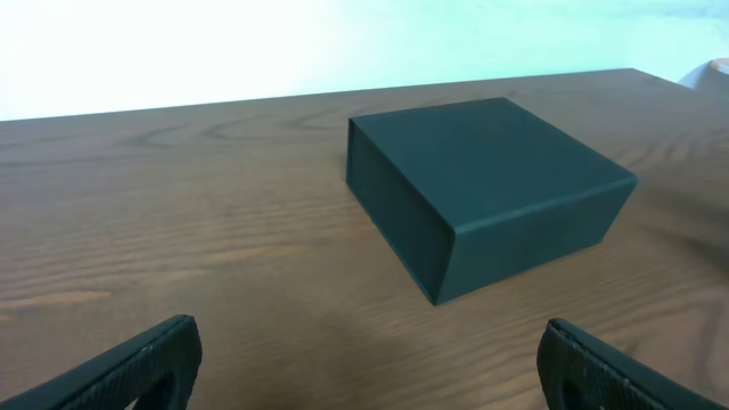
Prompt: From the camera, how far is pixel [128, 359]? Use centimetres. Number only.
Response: 6.9

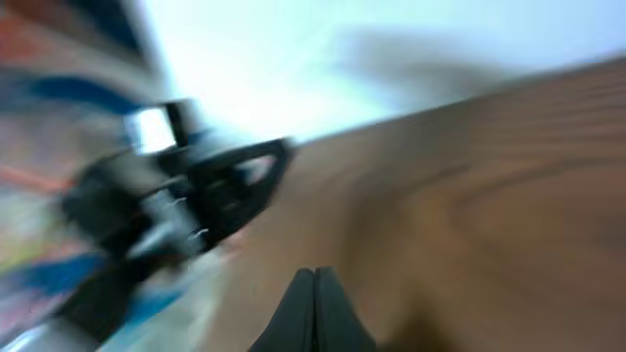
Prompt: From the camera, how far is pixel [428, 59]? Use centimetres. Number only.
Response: 30.2

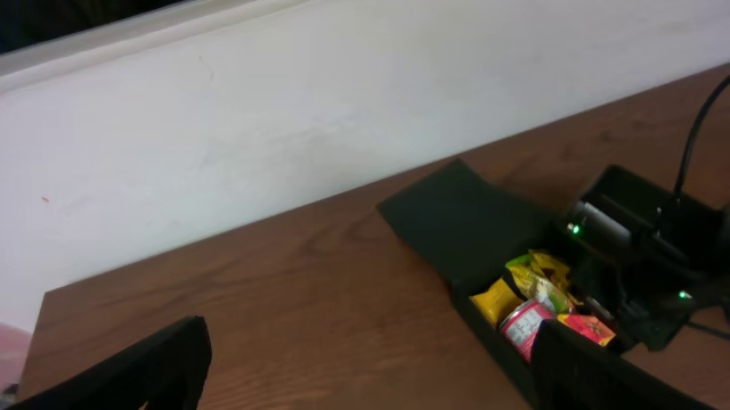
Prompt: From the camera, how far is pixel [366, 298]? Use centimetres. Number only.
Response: 61.3

